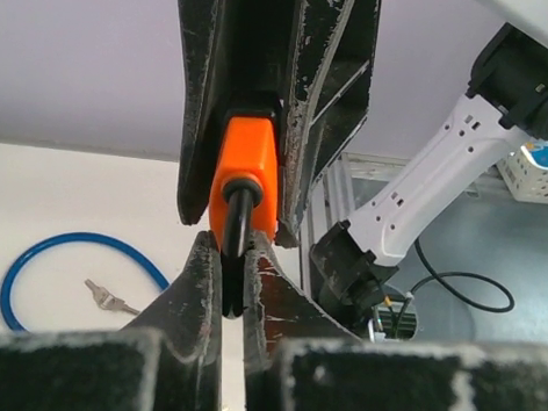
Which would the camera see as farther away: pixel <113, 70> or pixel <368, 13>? It's pixel <113, 70>.
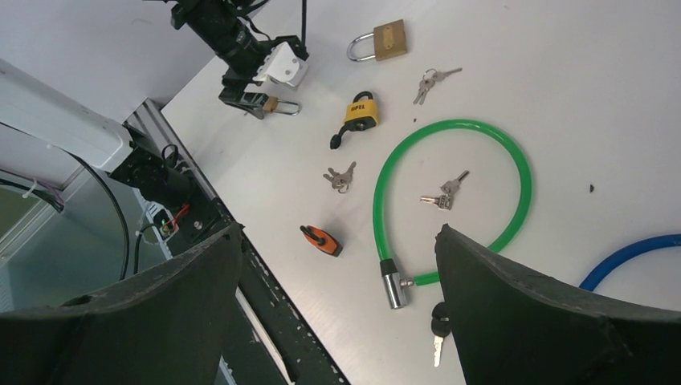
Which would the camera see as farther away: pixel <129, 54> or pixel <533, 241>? It's pixel <129, 54>.
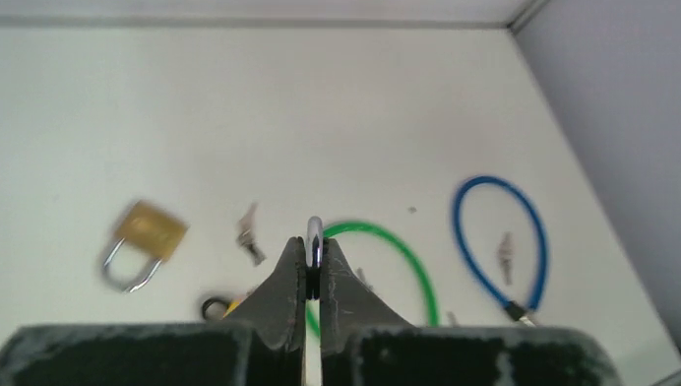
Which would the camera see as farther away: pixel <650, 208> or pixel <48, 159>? It's pixel <650, 208>.
